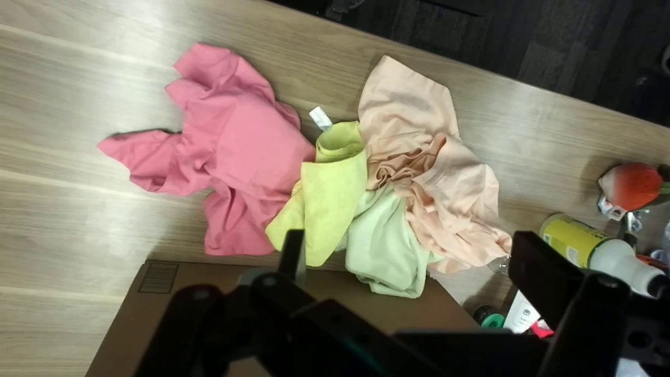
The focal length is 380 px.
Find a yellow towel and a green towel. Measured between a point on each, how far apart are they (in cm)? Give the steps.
Yellow towel: pixel (335, 194), depth: about 49.9 cm
Green towel: pixel (384, 246), depth: about 56.5 cm
Gap across the image: about 10.6 cm
Depth gap = 56.5 - 49.9 = 6.6 cm
Straight-line distance = sqrt(gap across the image^2 + depth gap^2) = sqrt(10.6^2 + 6.6^2) = 12.5 cm
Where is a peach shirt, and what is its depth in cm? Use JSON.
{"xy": [455, 194], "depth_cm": 53.6}
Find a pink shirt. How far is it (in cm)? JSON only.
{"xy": [257, 141], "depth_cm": 48.0}
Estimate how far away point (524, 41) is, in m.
1.395
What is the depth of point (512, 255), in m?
0.161
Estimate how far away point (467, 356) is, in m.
0.088
